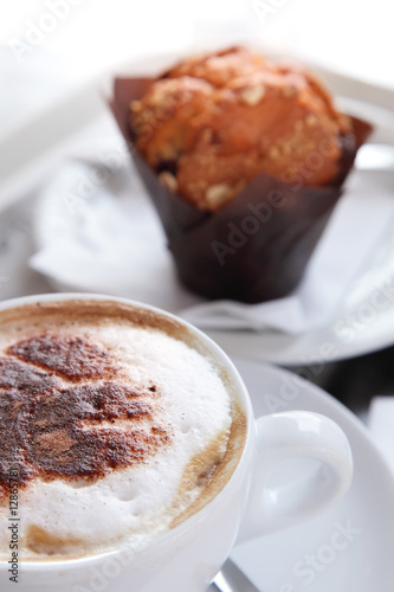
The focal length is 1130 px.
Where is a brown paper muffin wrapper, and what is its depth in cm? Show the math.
Pixel: (243, 225)
Edge pixels: (112, 111), (311, 253)
Size in pixels = √((311 − 112)² + (253 − 111)²) = 244 px
Physical size ≈ 9.1 cm
Distance from the camera = focal length × physical size / size in pixels = 1130 × 9.1 / 244 = 42.1 cm
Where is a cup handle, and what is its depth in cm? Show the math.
Pixel: (296, 491)
Edge pixels: (241, 541), (327, 418)
Size in pixels = √((327 − 241)² + (541 − 418)²) = 150 px
Physical size ≈ 4.0 cm
Distance from the camera = focal length × physical size / size in pixels = 1130 × 4.0 / 150 = 30.1 cm
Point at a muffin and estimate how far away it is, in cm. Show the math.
Pixel: (238, 166)
Edge pixels: (200, 57), (281, 296)
Size in pixels = √((281 − 200)² + (296 − 57)²) = 252 px
Physical size ≈ 9.2 cm
Distance from the camera = focal length × physical size / size in pixels = 1130 × 9.2 / 252 = 41.3 cm
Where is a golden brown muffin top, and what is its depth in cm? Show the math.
Pixel: (236, 126)
Edge pixels: (131, 126), (349, 126)
Size in pixels = 349 − 131 = 218 px
Physical size ≈ 7.9 cm
Distance from the camera = focal length × physical size / size in pixels = 1130 × 7.9 / 218 = 40.9 cm
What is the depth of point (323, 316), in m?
0.41
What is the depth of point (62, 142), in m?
0.52
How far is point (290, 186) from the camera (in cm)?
40.0
